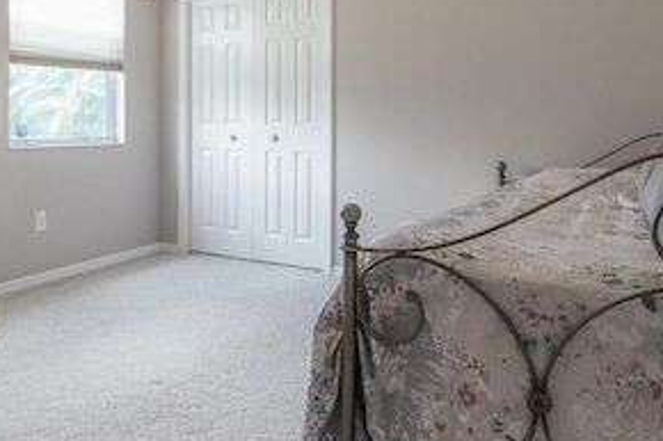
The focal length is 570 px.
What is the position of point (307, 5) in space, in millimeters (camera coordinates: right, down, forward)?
(-164, -1456, 3630)

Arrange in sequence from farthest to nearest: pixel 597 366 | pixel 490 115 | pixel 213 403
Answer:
pixel 490 115, pixel 213 403, pixel 597 366

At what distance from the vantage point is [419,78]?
338cm

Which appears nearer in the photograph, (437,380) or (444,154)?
(437,380)

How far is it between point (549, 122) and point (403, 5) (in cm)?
110

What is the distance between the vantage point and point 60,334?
2.67 meters

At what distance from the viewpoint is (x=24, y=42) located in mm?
3194

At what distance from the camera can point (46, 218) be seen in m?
3.46

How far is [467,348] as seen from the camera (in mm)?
1346

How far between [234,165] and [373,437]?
2.86 metres

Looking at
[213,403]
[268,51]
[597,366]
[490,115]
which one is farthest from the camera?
[268,51]

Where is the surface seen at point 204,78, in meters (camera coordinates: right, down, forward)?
(-0.96, -1.08, 4.10)

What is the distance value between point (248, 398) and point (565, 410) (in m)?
1.18

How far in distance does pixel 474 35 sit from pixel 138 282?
2.51 meters

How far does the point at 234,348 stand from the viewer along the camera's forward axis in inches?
101

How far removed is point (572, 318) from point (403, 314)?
0.38 meters

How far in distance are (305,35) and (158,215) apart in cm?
179

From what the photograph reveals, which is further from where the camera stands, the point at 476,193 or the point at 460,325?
the point at 476,193

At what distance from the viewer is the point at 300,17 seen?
3664 mm

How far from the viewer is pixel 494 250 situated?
1.48m

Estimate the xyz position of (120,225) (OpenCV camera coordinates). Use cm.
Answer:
(-151, 1, 399)

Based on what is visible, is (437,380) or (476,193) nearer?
(437,380)

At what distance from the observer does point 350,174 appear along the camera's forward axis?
3680mm
